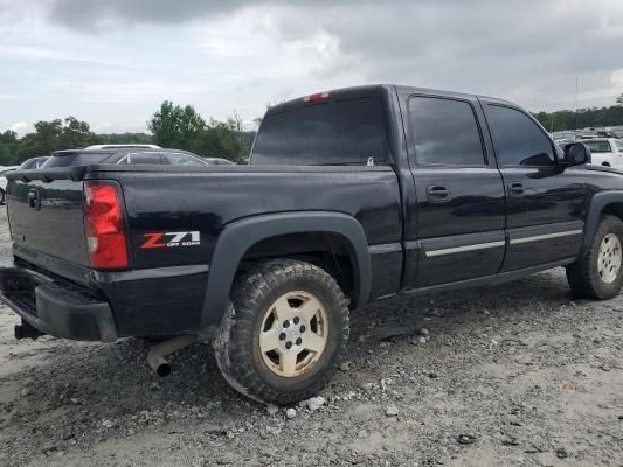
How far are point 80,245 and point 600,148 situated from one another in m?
21.9

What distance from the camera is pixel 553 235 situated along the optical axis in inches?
184

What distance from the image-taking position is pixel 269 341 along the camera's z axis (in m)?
3.11

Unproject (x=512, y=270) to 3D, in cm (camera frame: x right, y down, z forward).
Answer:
(159, 29, 449)

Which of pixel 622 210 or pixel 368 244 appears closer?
pixel 368 244

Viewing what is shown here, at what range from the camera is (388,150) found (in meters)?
3.73

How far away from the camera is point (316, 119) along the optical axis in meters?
4.24

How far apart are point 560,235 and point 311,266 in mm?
2574

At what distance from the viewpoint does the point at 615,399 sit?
3.21 metres

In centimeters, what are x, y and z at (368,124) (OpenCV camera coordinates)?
(39, -74, 388)

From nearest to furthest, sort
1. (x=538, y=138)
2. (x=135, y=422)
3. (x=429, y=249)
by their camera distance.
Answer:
(x=135, y=422)
(x=429, y=249)
(x=538, y=138)

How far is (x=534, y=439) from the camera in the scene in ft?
9.17

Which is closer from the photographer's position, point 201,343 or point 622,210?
point 201,343

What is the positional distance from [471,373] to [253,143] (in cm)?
255

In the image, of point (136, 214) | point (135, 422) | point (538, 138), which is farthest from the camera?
point (538, 138)

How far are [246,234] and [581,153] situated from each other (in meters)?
3.26

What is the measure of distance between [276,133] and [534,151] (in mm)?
2141

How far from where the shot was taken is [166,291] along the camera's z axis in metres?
2.76

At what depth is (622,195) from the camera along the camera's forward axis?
5326mm

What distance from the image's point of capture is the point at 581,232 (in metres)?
4.96

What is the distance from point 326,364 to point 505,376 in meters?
1.20

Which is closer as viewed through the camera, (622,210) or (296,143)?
(296,143)

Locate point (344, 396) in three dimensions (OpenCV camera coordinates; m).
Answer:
(0.20, 0.97, 3.38)
